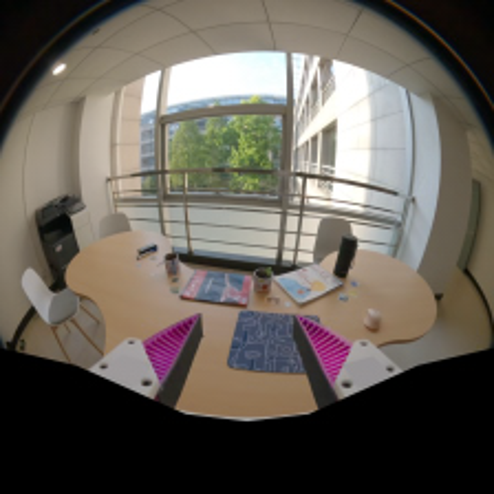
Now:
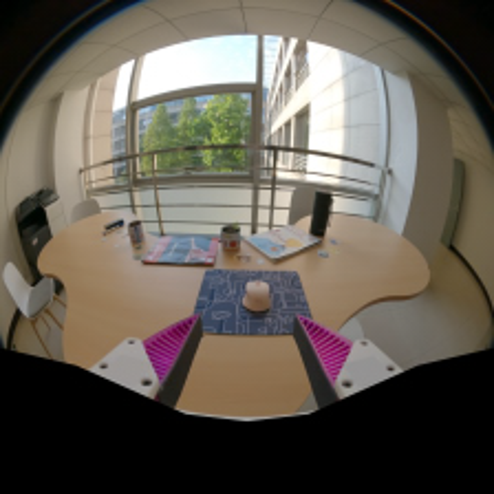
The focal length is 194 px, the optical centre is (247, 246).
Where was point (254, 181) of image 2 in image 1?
[283, 207]
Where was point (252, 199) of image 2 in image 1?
[280, 224]
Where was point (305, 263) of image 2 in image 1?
[326, 307]
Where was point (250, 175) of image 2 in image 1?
[279, 200]
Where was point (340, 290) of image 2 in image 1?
[353, 334]
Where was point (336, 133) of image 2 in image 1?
[362, 154]
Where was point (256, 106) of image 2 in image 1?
[287, 130]
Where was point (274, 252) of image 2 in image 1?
[300, 295]
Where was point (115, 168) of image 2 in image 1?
[144, 181]
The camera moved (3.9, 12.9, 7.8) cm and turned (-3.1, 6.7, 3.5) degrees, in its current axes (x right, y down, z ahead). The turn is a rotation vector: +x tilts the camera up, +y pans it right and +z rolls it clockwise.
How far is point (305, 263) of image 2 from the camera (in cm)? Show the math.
Same point in image 1: (326, 307)
Lens distortion: too large to triangulate
Depth by eye ≈ 67.6 cm
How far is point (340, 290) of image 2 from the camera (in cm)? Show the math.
Same point in image 1: (353, 334)
Lens distortion: too large to triangulate
Depth by eye ≈ 54.8 cm
